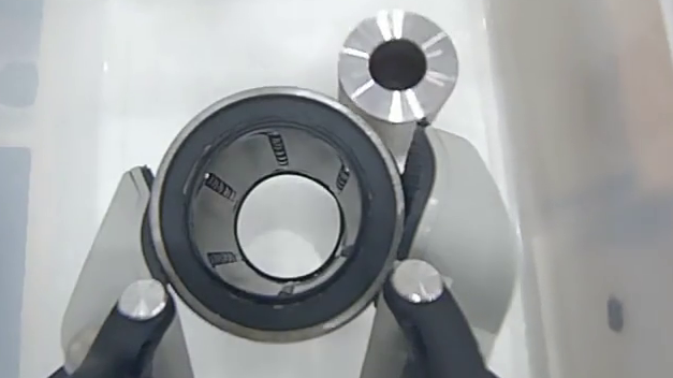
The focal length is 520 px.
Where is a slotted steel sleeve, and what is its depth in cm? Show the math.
Position in the image: (396, 80)
Edges: (343, 44), (440, 110)
Apparent size = sqrt((440 - 343)^2 + (110 - 44)^2) = 117 px
Actual size ≈ 3.7 cm
Distance = focal length * actual size / apparent size = 520 * 3.7 / 117 = 16.4 cm
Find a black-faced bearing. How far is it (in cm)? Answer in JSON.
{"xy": [175, 227], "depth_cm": 10.4}
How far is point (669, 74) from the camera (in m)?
0.110
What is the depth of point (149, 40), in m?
0.231
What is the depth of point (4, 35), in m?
0.168
